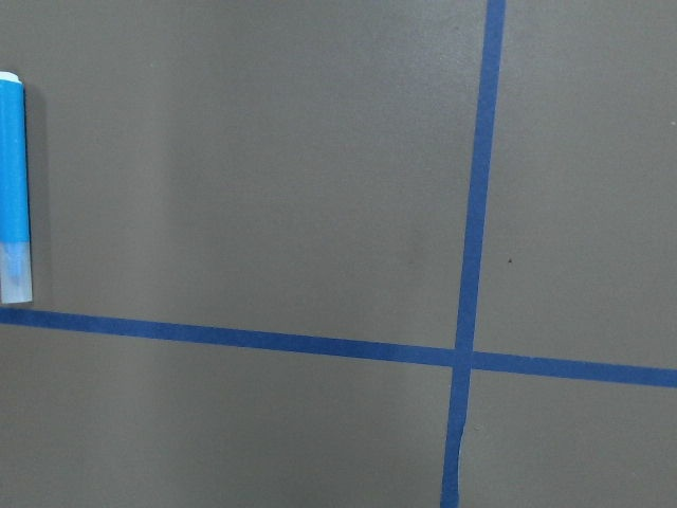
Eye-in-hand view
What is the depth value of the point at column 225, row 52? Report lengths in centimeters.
It's roughly 28.2 centimeters from the lens.
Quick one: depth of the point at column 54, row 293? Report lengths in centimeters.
Somewhere near 29.0 centimeters.
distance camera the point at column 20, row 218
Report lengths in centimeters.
It's roughly 28.1 centimeters from the lens.
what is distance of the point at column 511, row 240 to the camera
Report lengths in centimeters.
I'd say 27.2 centimeters.
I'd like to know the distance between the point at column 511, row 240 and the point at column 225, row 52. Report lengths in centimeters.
The distance is about 19.5 centimeters.
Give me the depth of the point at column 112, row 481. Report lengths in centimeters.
About 28.9 centimeters.
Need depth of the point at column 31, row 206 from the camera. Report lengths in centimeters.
I'd say 29.0 centimeters.
